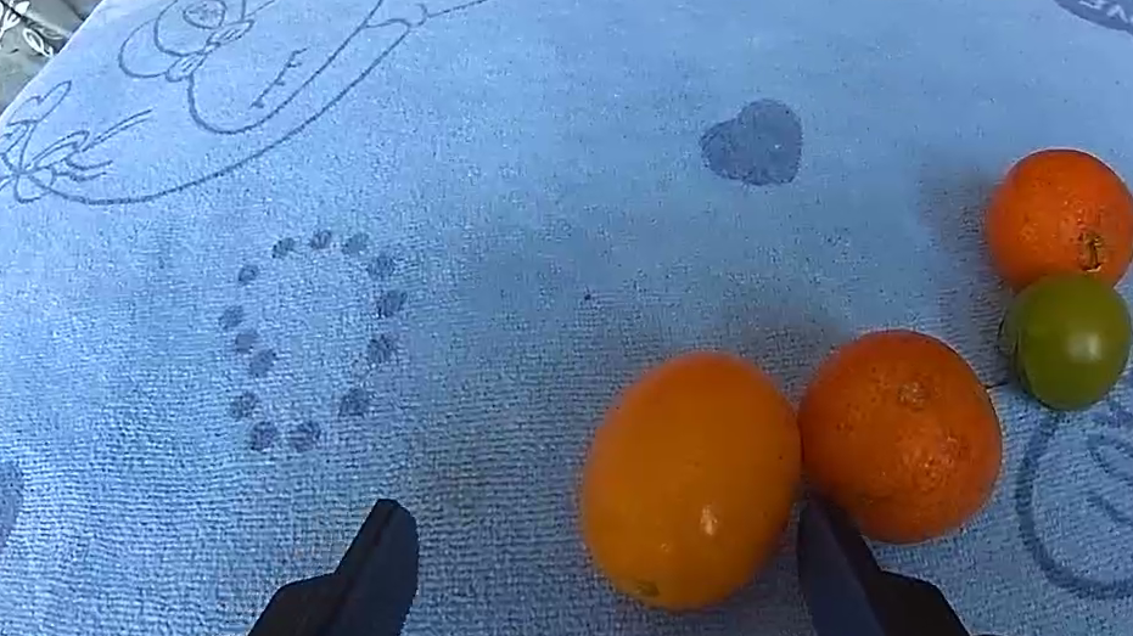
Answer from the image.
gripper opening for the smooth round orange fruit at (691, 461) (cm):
3.4
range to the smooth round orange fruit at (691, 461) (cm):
11.2
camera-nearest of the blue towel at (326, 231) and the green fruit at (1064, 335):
green fruit
